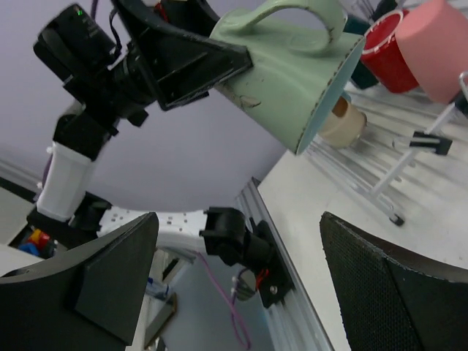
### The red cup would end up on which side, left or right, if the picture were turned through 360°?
right

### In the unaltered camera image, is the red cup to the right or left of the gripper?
right

